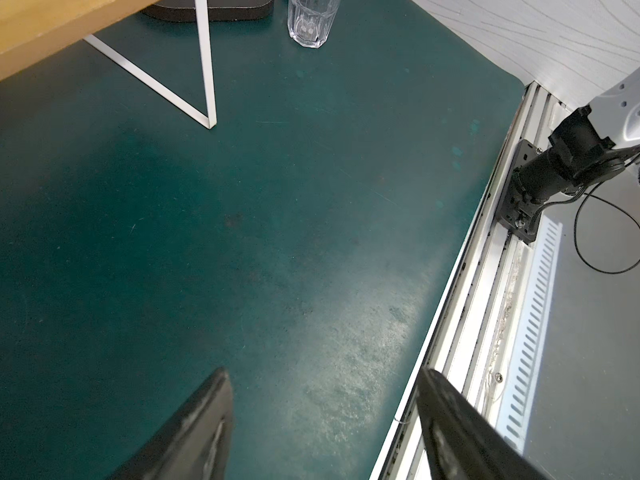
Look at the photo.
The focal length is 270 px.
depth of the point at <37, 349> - 230 millimetres
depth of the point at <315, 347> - 285 millimetres
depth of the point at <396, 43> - 495 millimetres
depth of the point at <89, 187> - 281 millimetres
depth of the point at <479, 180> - 430 millimetres
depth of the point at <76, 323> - 242 millimetres
